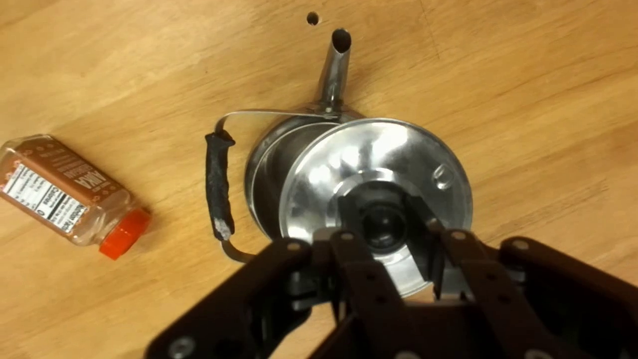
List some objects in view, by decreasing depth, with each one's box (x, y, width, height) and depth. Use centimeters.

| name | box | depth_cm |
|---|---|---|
| plastic spice bottle | [0, 135, 151, 124] | 25.1 |
| silver metal kettle | [206, 28, 266, 267] | 16.9 |

